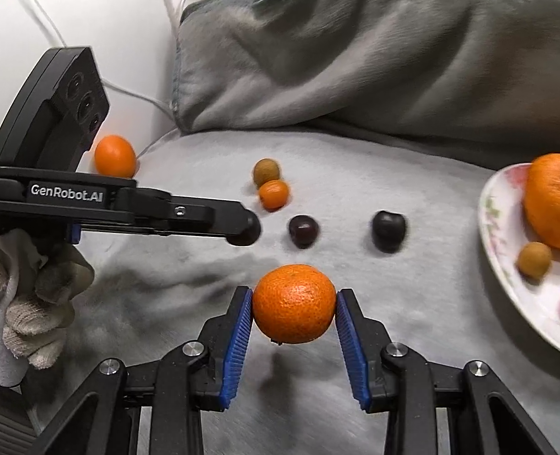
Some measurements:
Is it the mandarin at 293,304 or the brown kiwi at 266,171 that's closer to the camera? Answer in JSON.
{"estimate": "mandarin"}

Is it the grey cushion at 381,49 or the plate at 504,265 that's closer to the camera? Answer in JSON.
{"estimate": "plate"}

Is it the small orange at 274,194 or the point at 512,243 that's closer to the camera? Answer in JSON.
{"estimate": "point at 512,243"}

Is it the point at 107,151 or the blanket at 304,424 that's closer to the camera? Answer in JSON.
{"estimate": "blanket at 304,424"}

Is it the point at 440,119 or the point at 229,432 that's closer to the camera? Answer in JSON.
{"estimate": "point at 229,432"}

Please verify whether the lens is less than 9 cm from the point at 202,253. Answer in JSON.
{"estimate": false}

